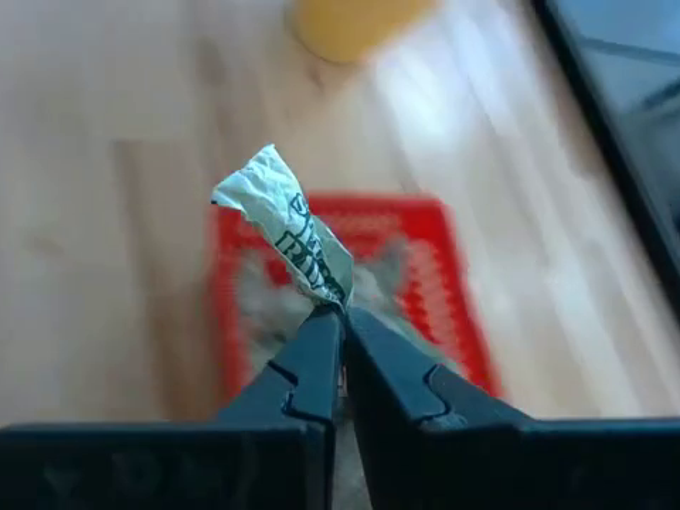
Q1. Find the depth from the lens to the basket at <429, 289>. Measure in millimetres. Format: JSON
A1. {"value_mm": 221}

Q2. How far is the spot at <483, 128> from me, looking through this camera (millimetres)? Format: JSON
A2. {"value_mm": 353}

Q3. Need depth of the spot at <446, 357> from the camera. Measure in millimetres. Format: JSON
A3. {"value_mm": 212}

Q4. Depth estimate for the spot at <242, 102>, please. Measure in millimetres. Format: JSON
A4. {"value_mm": 250}

